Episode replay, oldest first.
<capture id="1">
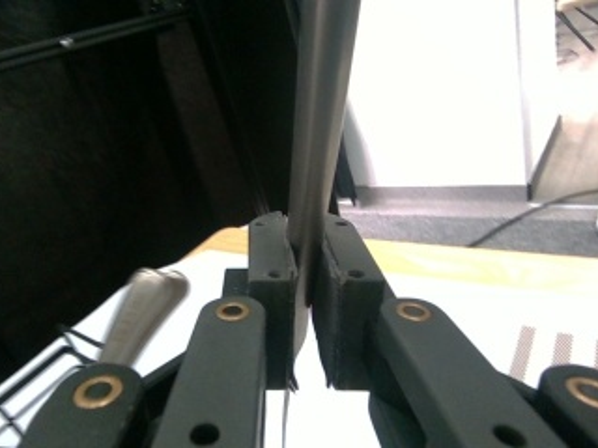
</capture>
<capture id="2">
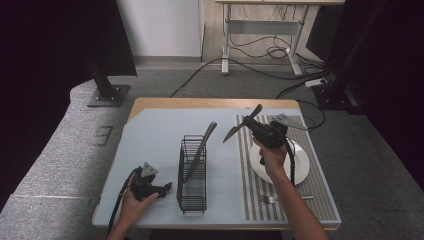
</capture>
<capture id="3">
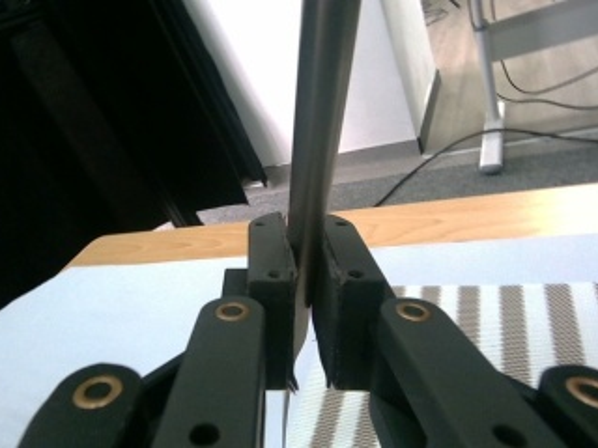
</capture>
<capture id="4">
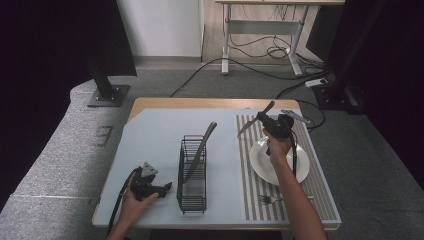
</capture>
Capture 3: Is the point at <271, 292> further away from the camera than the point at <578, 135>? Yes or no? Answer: no
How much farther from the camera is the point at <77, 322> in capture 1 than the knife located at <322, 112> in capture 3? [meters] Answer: 1.15 meters
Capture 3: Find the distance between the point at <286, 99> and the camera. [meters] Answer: 1.82 meters
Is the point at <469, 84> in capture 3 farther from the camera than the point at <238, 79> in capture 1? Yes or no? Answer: yes
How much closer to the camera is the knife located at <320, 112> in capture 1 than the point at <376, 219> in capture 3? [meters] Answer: 0.32 meters
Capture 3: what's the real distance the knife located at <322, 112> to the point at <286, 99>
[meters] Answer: 1.83 meters
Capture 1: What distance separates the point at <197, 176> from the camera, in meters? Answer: 1.55 meters
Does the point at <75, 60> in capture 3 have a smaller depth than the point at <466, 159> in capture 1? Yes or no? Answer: yes
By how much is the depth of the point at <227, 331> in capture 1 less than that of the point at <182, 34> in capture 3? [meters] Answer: 1.60 meters
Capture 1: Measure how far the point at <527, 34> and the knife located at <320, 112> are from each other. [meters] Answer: 1.85 meters
